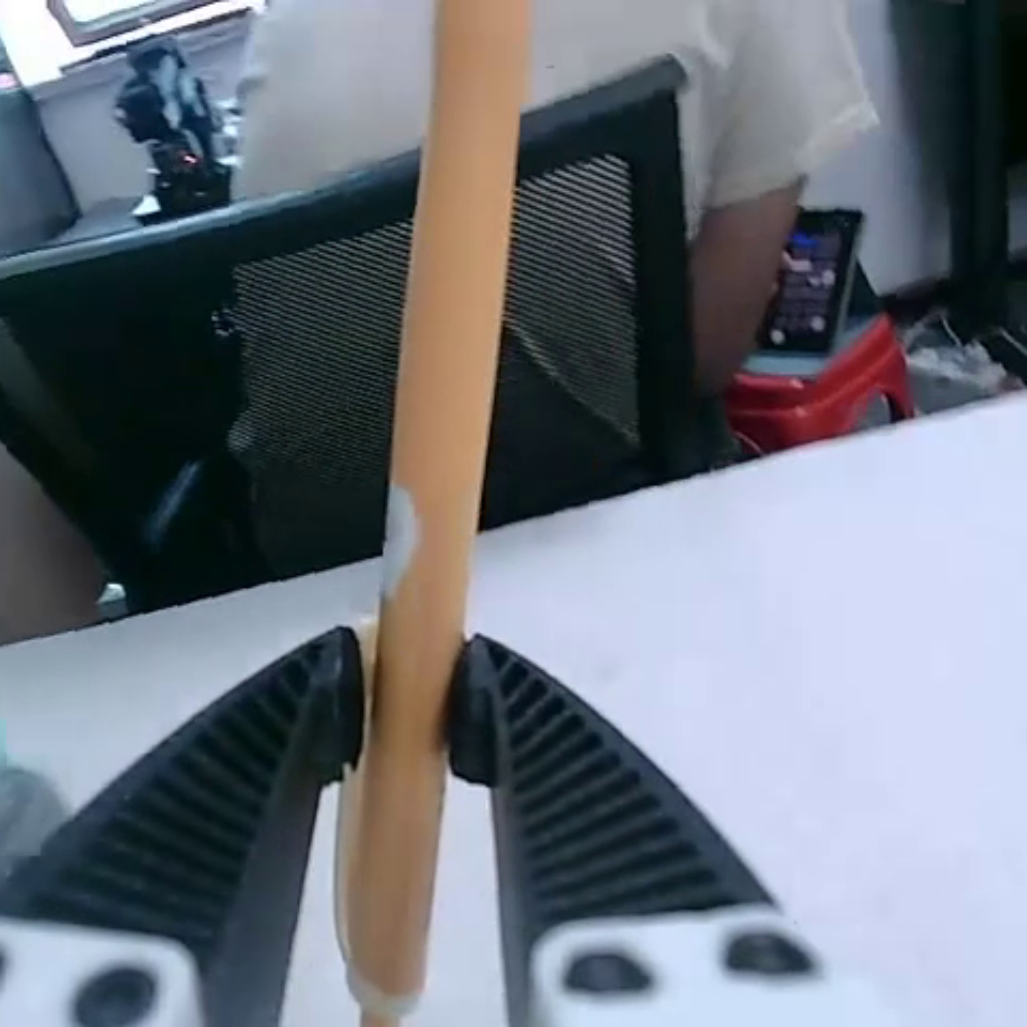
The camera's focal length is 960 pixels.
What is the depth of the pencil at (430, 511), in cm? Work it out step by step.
Real size ≈ 1.2 cm
Edges: (390, 506), (477, 517)
Size in the image = √((477 - 390)² + (517 - 506)²) = 88 px
Distance from the camera = focal length · real size / size in the image = 960 · 1.2 / 88 = 13.1 cm
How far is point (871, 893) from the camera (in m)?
0.287
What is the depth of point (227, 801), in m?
0.100
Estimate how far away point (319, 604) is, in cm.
49.6
